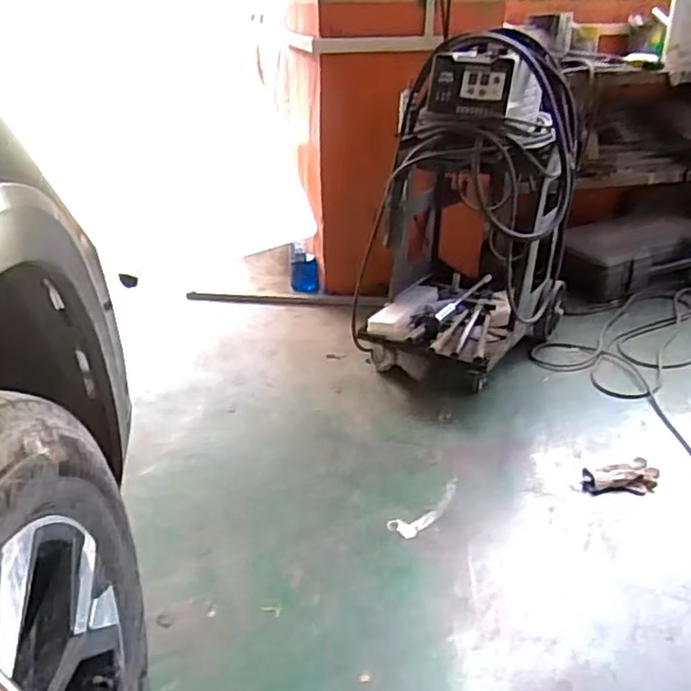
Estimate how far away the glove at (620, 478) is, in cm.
150.5
